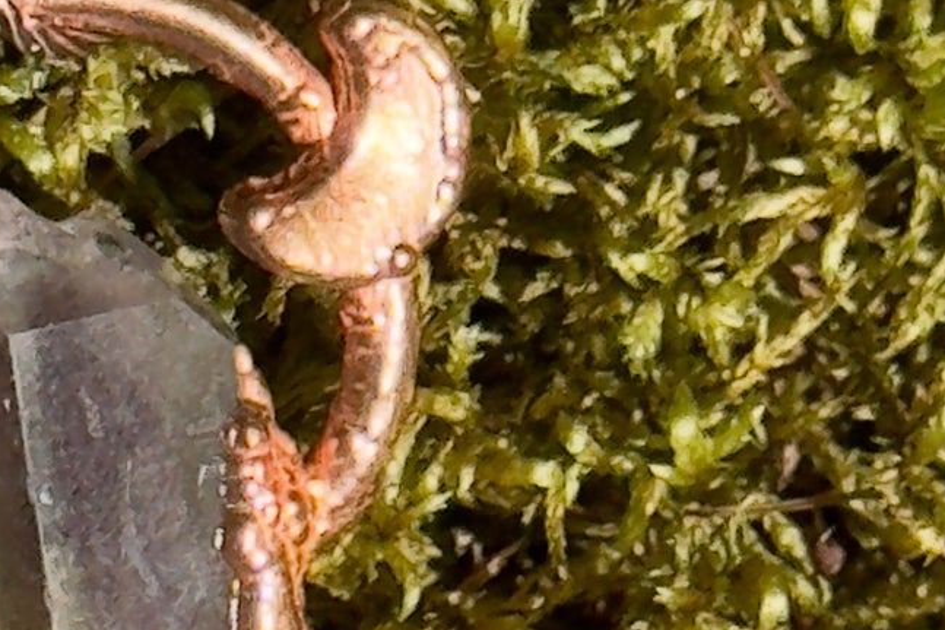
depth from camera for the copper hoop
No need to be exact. The distance between the lens and the copper hoop is 17 cm.
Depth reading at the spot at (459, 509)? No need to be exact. The camera sees the spot at (459, 509) at a depth of 19 cm.
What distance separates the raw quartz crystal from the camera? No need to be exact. The distance from the camera to the raw quartz crystal is 17 cm.
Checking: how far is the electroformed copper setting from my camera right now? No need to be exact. The depth at the electroformed copper setting is 17 cm.
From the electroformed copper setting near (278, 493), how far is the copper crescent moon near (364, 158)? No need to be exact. From the electroformed copper setting near (278, 493) to the copper crescent moon near (364, 158) it is 2 cm.
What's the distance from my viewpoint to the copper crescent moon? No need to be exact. From the viewpoint of this photo, the copper crescent moon is 17 cm away.
